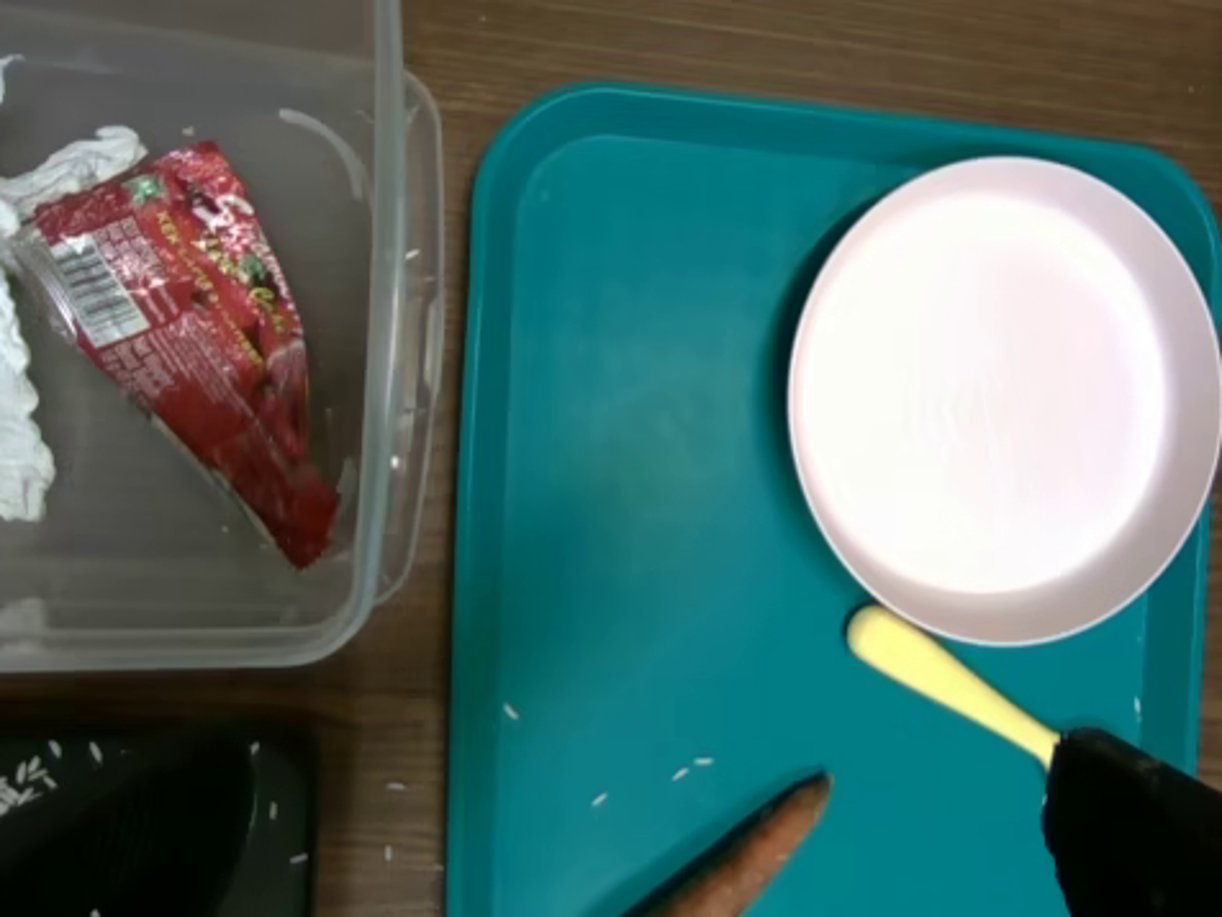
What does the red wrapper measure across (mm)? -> 54
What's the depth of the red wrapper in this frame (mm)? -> 260
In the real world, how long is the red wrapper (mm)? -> 127
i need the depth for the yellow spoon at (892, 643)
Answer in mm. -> 323
